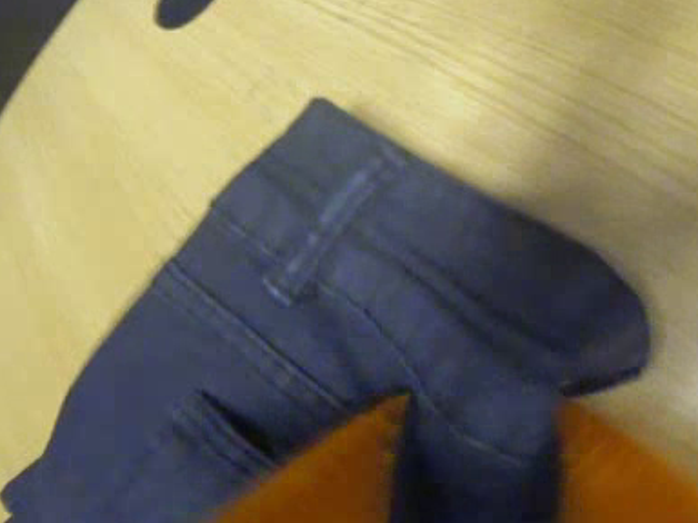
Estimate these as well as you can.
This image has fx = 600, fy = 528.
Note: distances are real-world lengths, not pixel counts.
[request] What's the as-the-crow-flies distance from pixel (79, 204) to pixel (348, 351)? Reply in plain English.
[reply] I get 7.0 inches.
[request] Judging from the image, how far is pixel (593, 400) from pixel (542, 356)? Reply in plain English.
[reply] Around 0.7 inches.
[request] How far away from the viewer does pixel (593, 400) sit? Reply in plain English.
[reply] Around 5.1 inches.
